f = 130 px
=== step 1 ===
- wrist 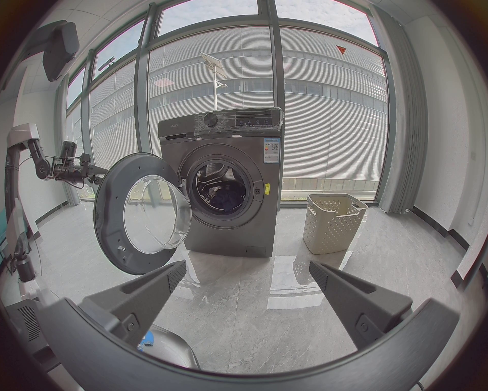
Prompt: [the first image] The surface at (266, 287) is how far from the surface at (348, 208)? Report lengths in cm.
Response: 80.2 cm

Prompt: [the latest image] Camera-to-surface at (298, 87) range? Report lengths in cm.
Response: 94.7 cm

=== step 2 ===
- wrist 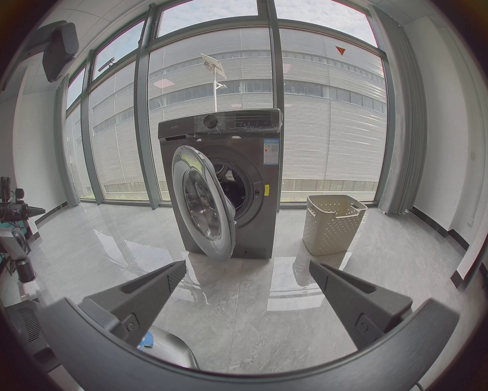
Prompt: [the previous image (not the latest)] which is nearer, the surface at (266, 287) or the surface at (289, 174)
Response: The surface at (266, 287)

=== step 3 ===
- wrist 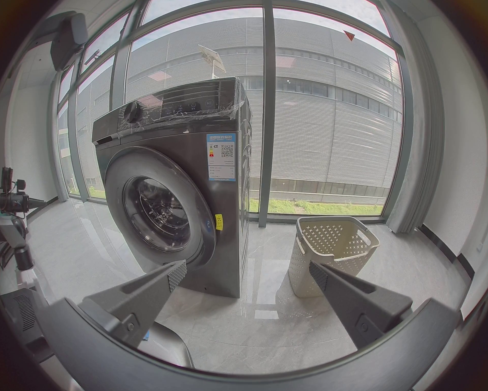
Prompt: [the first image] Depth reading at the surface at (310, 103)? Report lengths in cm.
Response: 100.4 cm

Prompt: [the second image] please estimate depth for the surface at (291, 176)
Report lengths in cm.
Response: 132.2 cm

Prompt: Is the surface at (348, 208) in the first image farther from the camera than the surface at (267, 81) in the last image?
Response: Yes

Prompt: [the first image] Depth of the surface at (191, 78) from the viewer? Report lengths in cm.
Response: 101.9 cm

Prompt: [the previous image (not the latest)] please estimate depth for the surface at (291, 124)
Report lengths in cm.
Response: 111.6 cm

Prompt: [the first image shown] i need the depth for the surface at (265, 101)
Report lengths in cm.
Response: 108.0 cm

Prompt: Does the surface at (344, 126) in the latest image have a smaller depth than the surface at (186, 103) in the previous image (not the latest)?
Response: Yes

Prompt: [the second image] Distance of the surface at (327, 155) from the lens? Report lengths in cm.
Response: 119.8 cm

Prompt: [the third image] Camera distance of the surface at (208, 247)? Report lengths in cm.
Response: 41.7 cm

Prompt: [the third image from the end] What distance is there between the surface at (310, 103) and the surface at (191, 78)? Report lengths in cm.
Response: 118.6 cm

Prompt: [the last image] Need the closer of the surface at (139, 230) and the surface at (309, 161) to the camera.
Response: The surface at (139, 230)

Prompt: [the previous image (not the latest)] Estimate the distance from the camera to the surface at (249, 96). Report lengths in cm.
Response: 107.6 cm

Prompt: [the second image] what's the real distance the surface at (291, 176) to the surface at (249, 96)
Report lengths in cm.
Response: 88.4 cm

